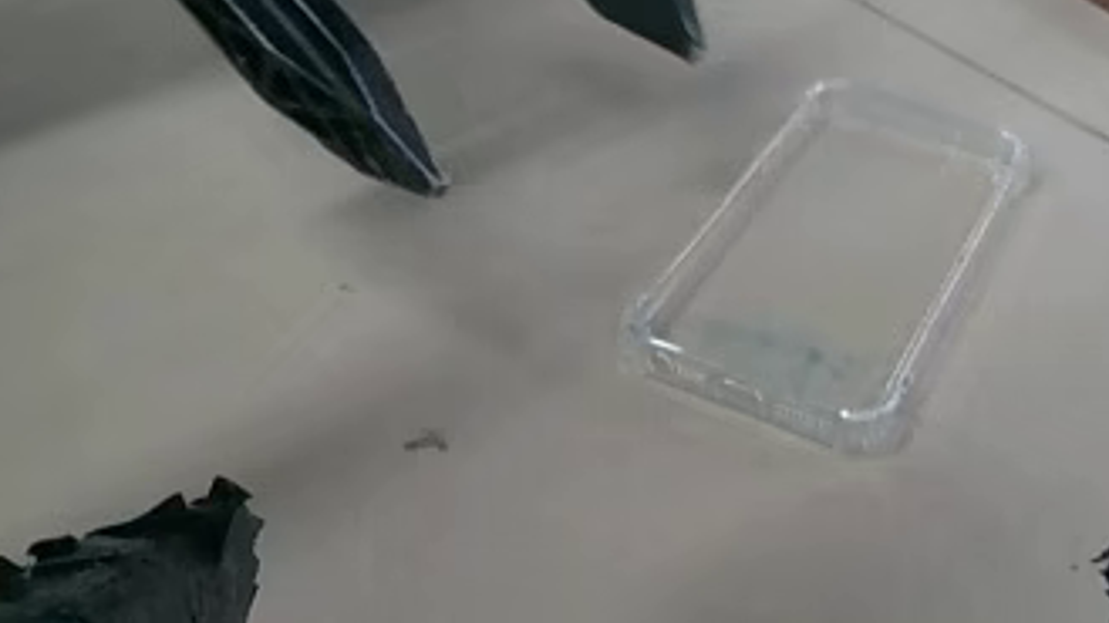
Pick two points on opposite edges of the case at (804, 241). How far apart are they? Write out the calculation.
Physical size ≈ 6.1 cm
Edges: (721, 202), (958, 315)
Apparent size = √((958 - 721)² + (315 - 202)²) = 263 px
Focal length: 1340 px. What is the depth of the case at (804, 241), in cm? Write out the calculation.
Distance from the camera = focal length · physical size / apparent size = 1340 · 6.1 / 263 = 31.1 cm
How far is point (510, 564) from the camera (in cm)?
24.2
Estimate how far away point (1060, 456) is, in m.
0.257
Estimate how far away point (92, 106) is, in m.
0.336
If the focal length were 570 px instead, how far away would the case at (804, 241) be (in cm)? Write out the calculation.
Distance from the camera = focal length · physical size / apparent size = 570 · 6.1 / 263 = 13.2 cm
